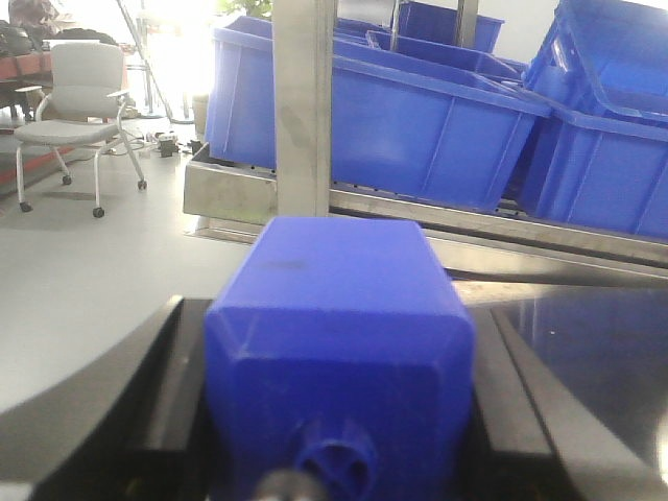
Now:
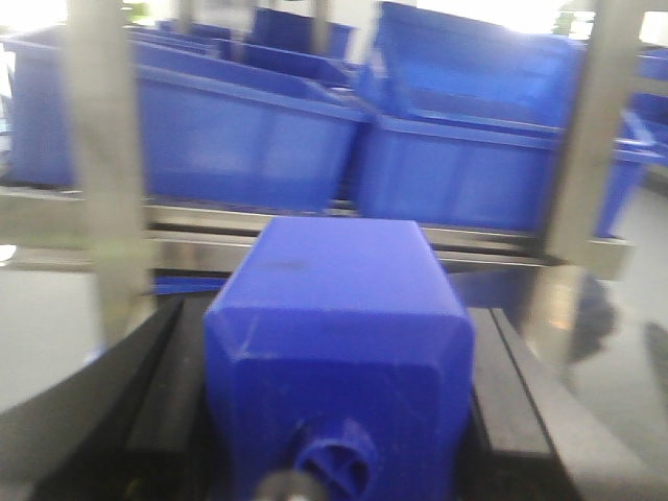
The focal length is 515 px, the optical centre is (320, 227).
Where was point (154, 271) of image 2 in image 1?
hidden
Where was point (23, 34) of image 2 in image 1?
[227, 23]
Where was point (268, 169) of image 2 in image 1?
[439, 162]
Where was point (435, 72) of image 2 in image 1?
[620, 67]
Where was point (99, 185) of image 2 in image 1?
[290, 167]
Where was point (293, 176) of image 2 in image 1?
[463, 171]
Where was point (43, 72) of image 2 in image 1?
[246, 59]
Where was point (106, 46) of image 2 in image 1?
[314, 35]
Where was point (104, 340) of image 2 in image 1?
hidden
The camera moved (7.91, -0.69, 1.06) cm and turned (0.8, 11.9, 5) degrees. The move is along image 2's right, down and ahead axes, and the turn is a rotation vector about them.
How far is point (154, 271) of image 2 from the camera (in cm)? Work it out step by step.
In image 1: hidden, so can't triangulate
Depth by eye: about 64.0 cm
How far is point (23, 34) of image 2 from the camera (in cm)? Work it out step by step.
In image 1: (227, 23)
Lens distortion: small
With the camera's turn undone = (227, 23) rotated by (-0.8, -11.9, -5) degrees = (93, 32)
Disparity in x = 93 - 23 = 70 px
Pixels from centre = 93 - 320 = -227 px
Depth = (focal length * move right - pixels from centre * move ahead) / disparity = (515 * 7.91 - (-227) * 1.06) / 70 = (4073.65 - (-240.62)) / 70 = 4314.27 / 70 = 61.6 cm
